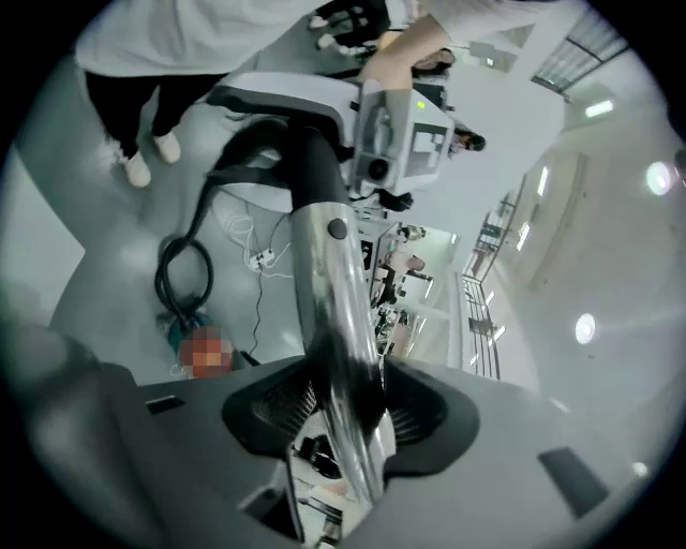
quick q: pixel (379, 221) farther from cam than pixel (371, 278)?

yes

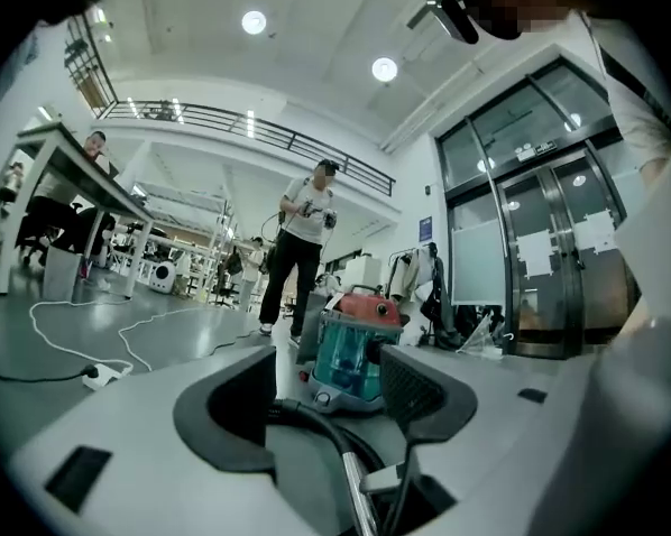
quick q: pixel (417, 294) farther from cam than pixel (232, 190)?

no

